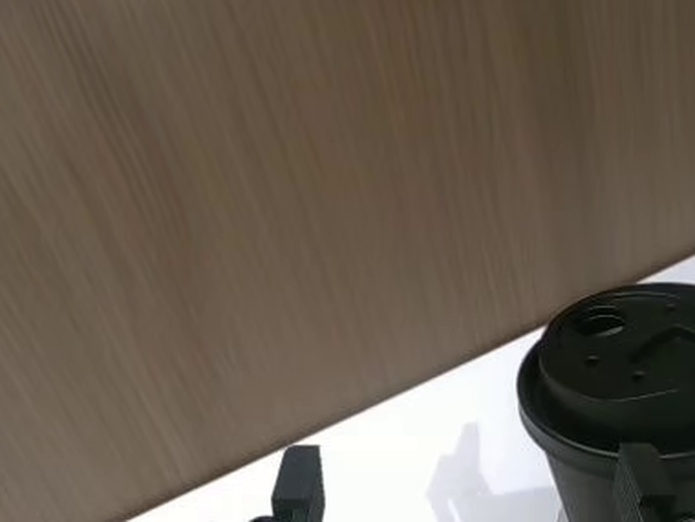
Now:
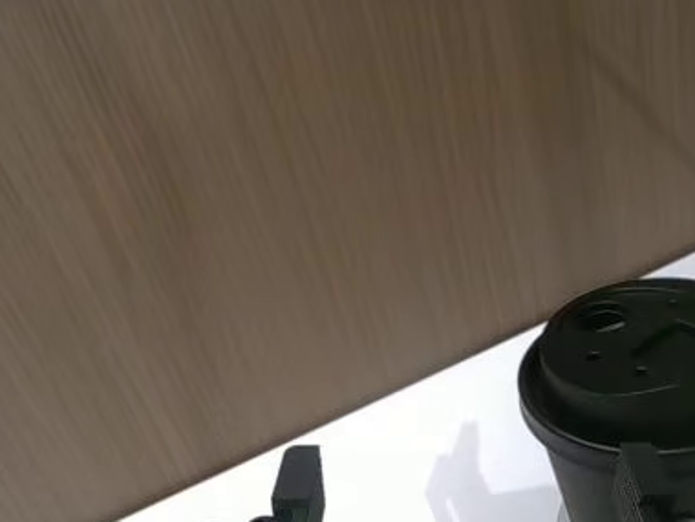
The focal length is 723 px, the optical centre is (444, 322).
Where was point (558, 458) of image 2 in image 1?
[557, 463]
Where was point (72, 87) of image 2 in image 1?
[74, 91]
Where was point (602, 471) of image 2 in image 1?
[601, 476]
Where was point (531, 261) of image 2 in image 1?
[531, 263]
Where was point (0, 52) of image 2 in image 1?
[4, 57]
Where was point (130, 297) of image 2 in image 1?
[132, 300]
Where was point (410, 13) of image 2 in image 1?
[411, 18]
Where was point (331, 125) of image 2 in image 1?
[332, 129]
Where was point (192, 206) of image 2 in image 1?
[194, 209]
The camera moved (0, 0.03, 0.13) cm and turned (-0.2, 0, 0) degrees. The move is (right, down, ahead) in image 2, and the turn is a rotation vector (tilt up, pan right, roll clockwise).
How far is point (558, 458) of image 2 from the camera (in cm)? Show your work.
In image 1: (557, 463)
Lens distortion: small
Corrected for the turn = (557, 463) rotated by (0.2, 0, 0) degrees = (557, 460)
Parallax in y = 460 − 458 = 2 px, too small to triangulate
Depth ≈ 22.2 cm
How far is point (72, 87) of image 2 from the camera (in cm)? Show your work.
In image 1: (74, 91)
Lens distortion: small
Corrected for the turn = (74, 91) rotated by (0.2, 0, 0) degrees = (74, 88)
Parallax in x = 74 − 72 = 2 px, too small to triangulate
Depth ≈ 29.4 cm
